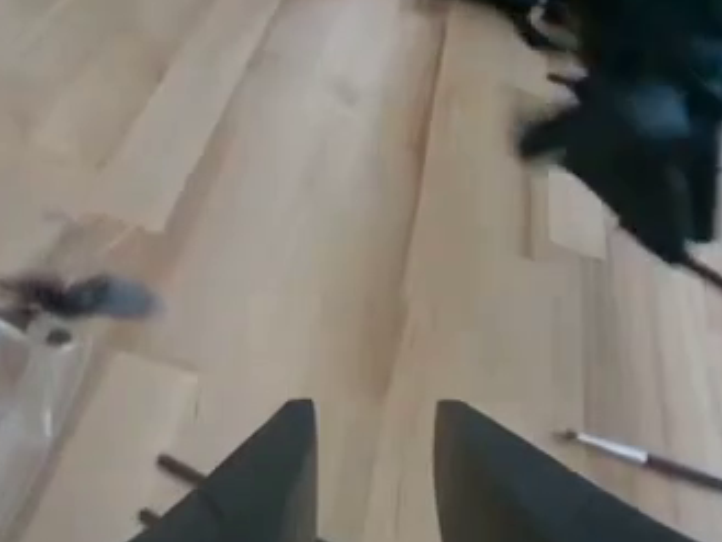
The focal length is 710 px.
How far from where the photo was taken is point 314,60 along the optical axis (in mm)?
538

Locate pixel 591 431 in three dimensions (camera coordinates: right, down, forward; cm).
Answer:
(12.3, 8.7, 38.7)

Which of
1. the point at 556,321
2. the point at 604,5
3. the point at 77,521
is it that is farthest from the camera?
the point at 556,321

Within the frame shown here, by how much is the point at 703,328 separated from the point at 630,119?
0.230 meters

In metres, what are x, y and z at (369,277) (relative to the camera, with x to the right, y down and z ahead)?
(0.004, 0.004, 0.410)

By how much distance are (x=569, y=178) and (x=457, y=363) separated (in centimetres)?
21.0

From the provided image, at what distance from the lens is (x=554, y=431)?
379mm

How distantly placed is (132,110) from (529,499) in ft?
1.382

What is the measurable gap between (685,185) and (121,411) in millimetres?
279

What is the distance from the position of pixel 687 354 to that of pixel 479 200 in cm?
16.2

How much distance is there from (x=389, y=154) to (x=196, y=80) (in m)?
0.140

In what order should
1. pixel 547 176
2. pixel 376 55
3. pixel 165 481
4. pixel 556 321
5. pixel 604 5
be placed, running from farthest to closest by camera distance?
1. pixel 376 55
2. pixel 547 176
3. pixel 556 321
4. pixel 604 5
5. pixel 165 481

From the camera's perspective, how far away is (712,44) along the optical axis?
32.2 cm

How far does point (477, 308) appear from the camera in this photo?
0.421m

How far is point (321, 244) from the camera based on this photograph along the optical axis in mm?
416

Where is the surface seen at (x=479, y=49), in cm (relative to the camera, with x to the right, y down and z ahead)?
(9.9, -18.7, 62.2)

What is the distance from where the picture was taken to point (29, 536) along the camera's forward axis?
0.266 meters

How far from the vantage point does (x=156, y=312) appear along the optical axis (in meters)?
0.351

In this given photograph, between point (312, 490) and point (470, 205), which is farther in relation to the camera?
point (470, 205)

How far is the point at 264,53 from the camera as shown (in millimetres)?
525

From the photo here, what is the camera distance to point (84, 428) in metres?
0.301

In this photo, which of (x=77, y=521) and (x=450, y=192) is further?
(x=450, y=192)

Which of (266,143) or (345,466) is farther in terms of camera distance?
(266,143)
